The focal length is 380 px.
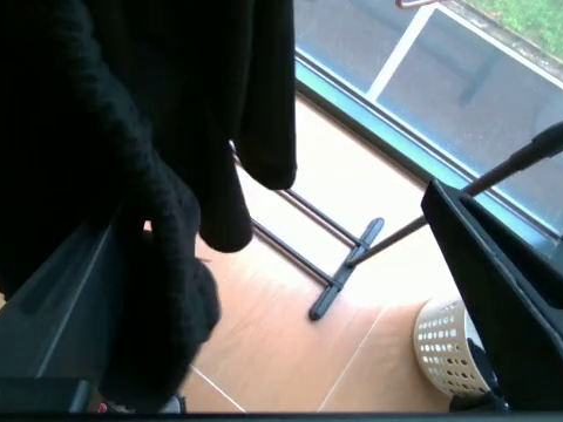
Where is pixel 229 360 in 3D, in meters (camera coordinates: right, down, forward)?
(-0.144, 0.415, 1.044)

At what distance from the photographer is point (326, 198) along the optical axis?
4.079 ft

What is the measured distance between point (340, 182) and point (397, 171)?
211mm

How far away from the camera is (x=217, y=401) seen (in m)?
1.01

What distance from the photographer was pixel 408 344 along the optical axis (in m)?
1.15

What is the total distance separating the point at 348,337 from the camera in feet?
3.69

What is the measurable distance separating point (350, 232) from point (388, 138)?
0.38 m

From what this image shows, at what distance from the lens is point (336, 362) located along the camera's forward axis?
1095 mm

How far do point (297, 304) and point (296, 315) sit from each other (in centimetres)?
3.4

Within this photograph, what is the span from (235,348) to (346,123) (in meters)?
0.84

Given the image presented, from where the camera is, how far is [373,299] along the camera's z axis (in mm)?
1171

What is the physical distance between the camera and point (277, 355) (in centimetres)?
107.1

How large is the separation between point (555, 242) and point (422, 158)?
510 mm

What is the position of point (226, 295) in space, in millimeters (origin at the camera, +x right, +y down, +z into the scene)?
(-157, 246, 1094)

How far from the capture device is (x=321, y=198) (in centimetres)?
124.1

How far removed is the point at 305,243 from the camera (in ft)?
3.88

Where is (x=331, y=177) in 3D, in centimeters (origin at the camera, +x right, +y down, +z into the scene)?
(16.6, -11.3, 126.9)

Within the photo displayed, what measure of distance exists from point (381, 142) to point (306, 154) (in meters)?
0.27
